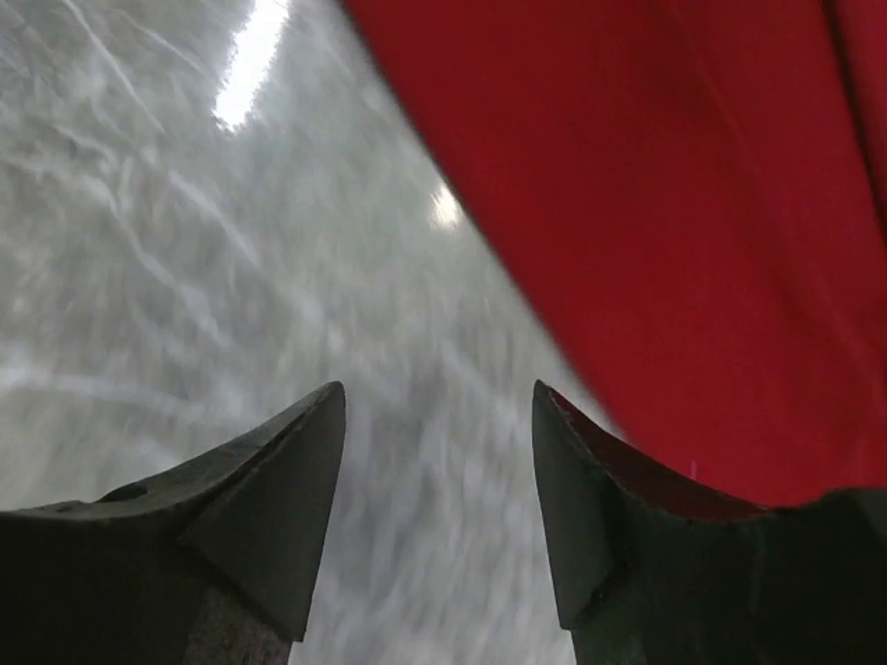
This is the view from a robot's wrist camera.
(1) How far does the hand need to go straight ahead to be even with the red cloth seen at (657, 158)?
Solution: Around 113 millimetres forward.
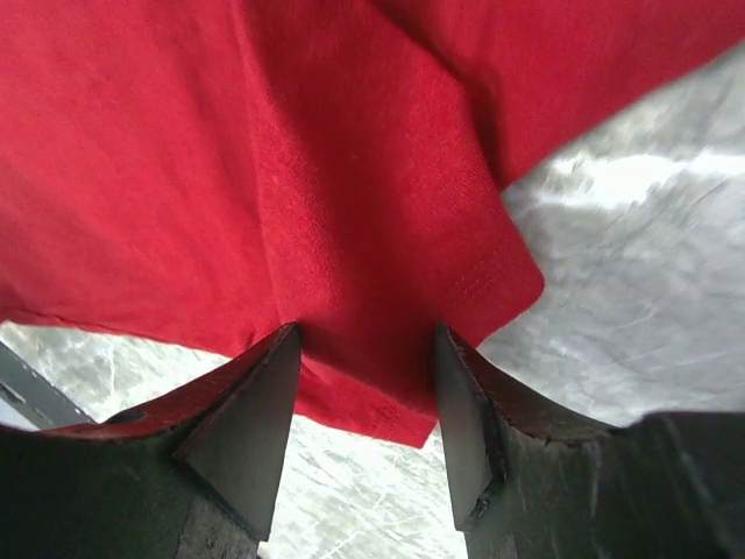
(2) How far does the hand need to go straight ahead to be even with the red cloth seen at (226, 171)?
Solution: Around 61 millimetres forward.
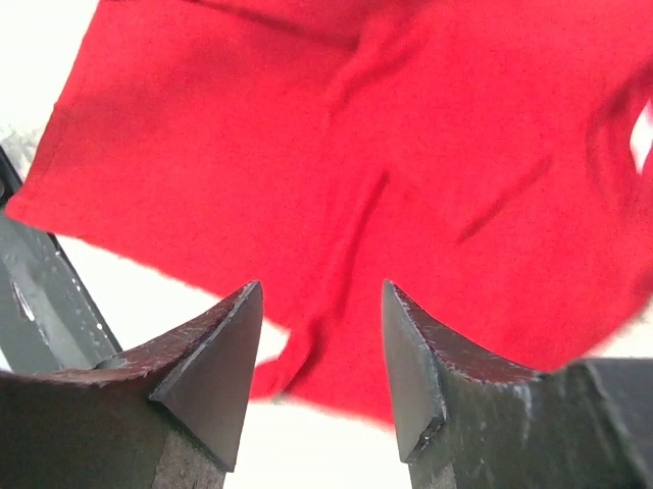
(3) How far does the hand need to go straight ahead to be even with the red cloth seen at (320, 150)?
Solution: Around 224 millimetres forward.
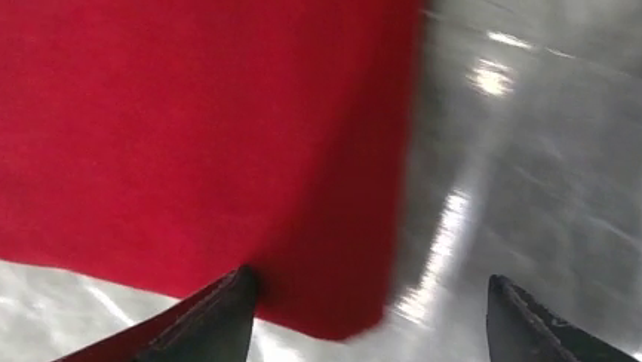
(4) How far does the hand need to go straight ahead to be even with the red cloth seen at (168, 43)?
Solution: Around 50 millimetres forward.
